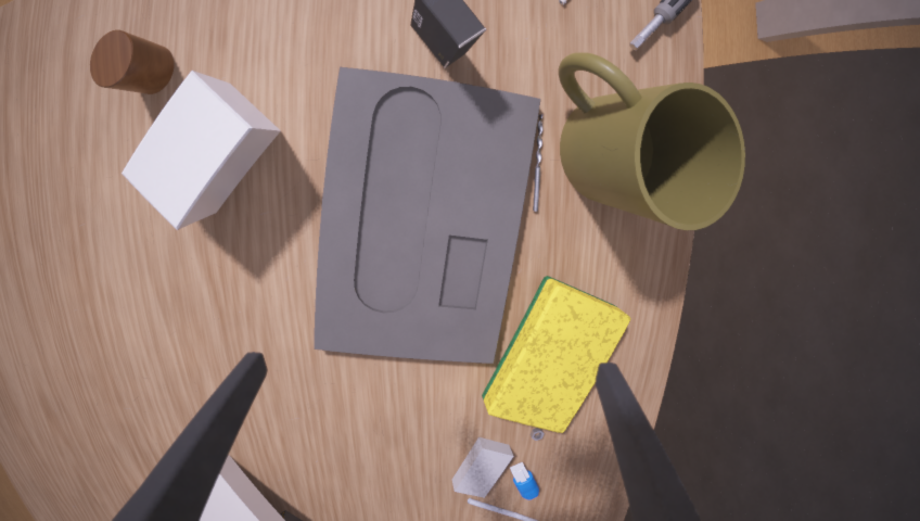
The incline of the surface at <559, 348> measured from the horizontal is 0°.
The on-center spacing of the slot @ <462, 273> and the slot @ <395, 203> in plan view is 2.4in.
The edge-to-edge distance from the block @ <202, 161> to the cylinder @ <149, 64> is 1.5in.
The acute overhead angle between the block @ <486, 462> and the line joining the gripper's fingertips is 65°.
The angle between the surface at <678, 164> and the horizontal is 90°.
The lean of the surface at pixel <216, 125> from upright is 90°.
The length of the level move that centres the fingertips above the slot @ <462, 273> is 1.7in.
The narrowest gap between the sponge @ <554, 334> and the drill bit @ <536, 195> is 1.8in.
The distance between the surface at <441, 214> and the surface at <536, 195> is 2.6in.
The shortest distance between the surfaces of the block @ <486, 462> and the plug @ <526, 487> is 0.4in.
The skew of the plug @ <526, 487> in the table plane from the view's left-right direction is 67°.
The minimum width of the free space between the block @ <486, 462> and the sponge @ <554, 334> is 1.4in.
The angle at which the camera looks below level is 72°.
